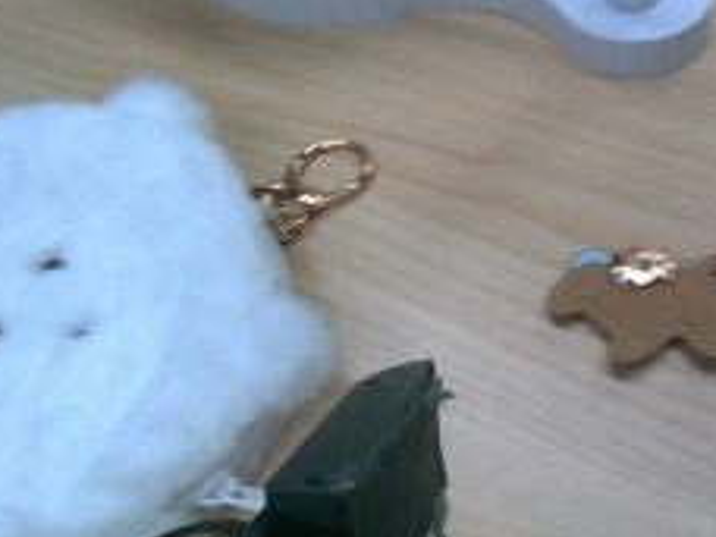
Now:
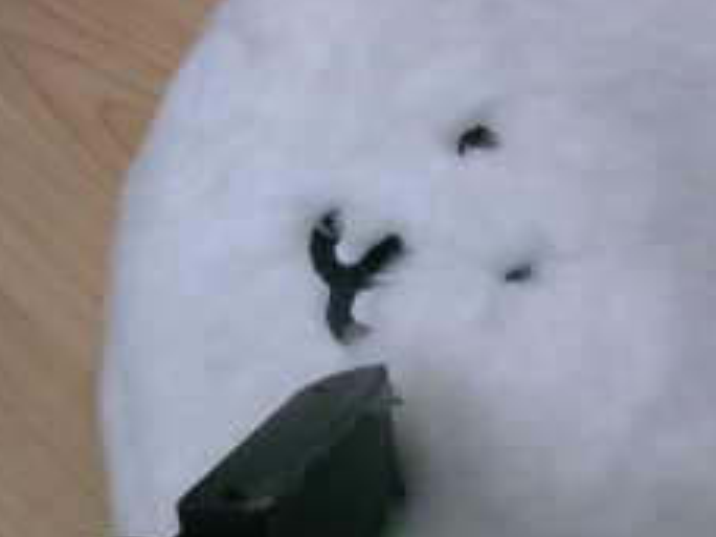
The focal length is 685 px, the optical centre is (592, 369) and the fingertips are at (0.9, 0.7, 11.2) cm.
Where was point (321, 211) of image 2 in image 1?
out of view
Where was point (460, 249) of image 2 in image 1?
[37, 325]
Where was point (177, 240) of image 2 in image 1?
out of view
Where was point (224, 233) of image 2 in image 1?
out of view
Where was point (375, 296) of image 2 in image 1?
out of view
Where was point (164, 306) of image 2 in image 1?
out of view
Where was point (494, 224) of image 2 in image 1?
[60, 308]
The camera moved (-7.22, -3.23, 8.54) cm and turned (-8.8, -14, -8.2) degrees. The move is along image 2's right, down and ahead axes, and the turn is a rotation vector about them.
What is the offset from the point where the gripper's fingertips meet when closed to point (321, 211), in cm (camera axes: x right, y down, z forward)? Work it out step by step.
In image 1: out of view, so can't triangulate
Estimated depth ≈ 11.5 cm
Right of the camera = (x − centre x) × depth / focal length = (321 − 592) × 11.5 / 685 = -4.5 cm
Down from the camera = (y − centre y) × depth / focal length = (211 − 369) × 11.5 / 685 = -2.7 cm
From the fingertips = (right, down, depth) − fingertips = (-4.5, -2.7, 11.5) − (0.9, 0.7, 11.2) = (-5.4, -3.4, 0.3) cm
Between the fingers? no
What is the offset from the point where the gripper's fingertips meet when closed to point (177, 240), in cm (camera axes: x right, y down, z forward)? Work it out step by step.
In image 1: out of view, so can't triangulate
Estimated depth ≈ 11.9 cm
Right of the camera = (x − centre x) × depth / focal length = (177 − 592) × 11.9 / 685 = -7.2 cm
Down from the camera = (y − centre y) × depth / focal length = (240 − 369) × 11.9 / 685 = -2.2 cm
From the fingertips = (right, down, depth) − fingertips = (-7.2, -2.2, 11.9) − (0.9, 0.7, 11.2) = (-8.1, -2.9, 0.7) cm
Between the fingers? no
